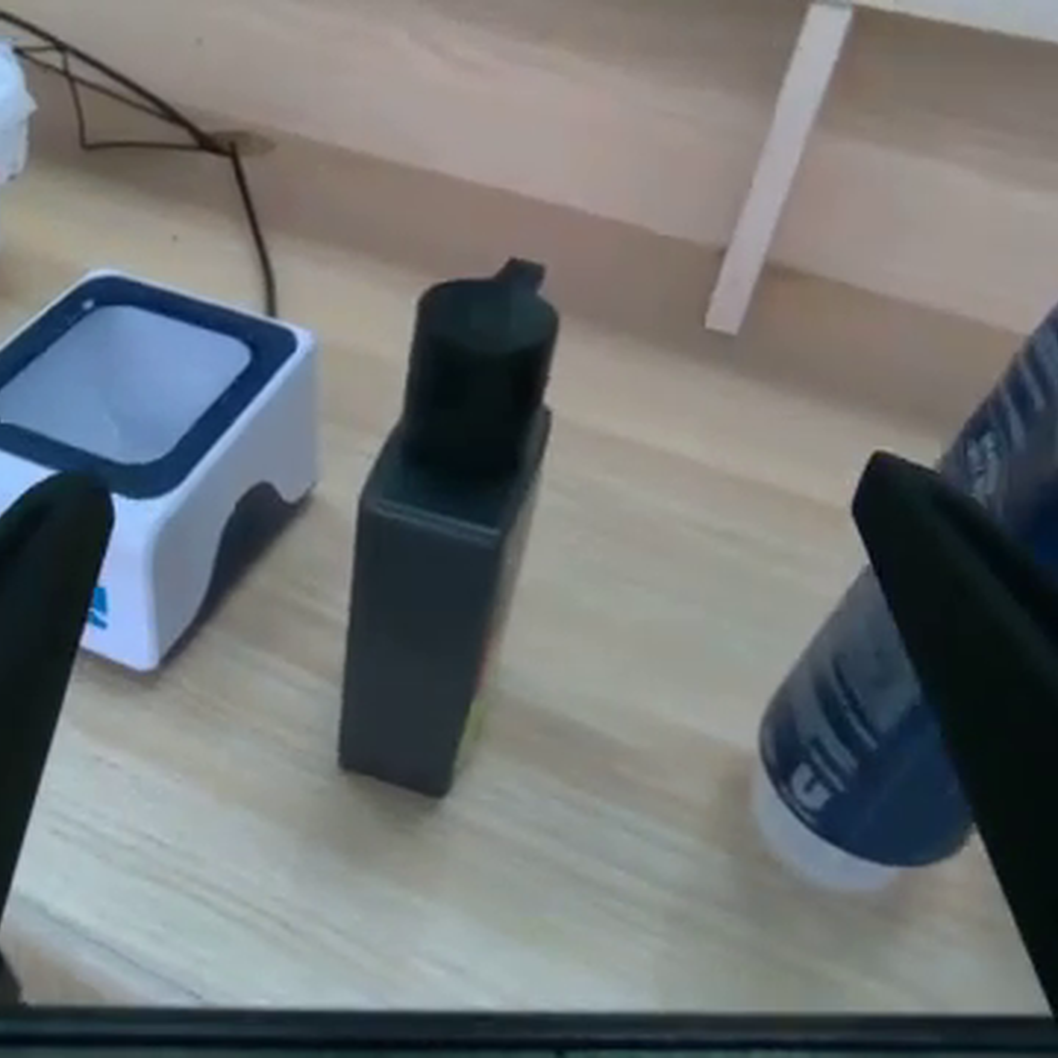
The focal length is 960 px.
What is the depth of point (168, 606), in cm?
28.1
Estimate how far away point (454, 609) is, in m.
0.224
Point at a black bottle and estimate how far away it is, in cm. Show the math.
Position in the image: (445, 501)
Edge pixels: (360, 499), (525, 540)
Span in the image = √((525 − 360)² + (540 − 499)²) = 170 px
Actual span ≈ 3.9 cm
Distance from the camera = focal length × actual span ÷ span in the image = 960 × 3.9 ÷ 170 = 22.0 cm
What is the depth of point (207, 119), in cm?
63.8
